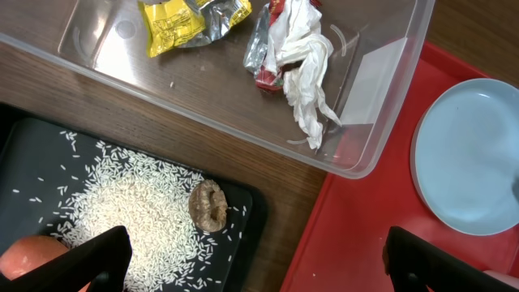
Is a small leftward camera yaw a good way to centre the red tray located at (365, 205)? Answer: No.
Mirror this picture across its vertical midline: is the red tray located at (365, 205) now right or left of centre? Answer: Left.
